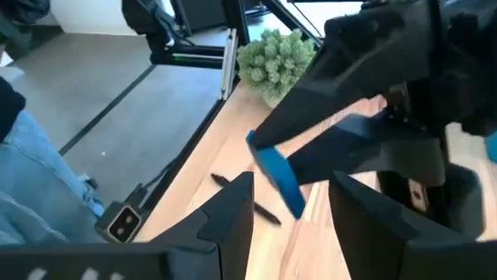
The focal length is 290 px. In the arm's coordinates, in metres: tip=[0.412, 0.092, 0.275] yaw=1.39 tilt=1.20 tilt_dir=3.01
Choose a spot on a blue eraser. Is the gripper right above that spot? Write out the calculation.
Blue eraser: at (273, 164)
Spot straight below the gripper: (296, 187)
Error right in the picture ≈ -0.009 m
Error up in the picture ≈ 0.009 m
Picture right, in the arm's axes = (cos(yaw), sin(yaw)) = (cos(1.39), sin(1.39)) = (0.180, 0.984)
Picture up, in the arm's axes = (-sin(yaw), cos(yaw)) = (-0.984, 0.180)
Move = error right · picture right + error up · picture up = -0.009 · (0.180, 0.984) + 0.009 · (-0.984, 0.180) = (-0.010, -0.007) m
New position = tip + move = (0.412, 0.092) + (-0.010, -0.007) = (0.402, 0.085) m
Distance to move = √((-0.010)² + (-0.007)²) = 0.012 m
Lined up (within 0.02 m)? 0.012 < 0.02, so yes
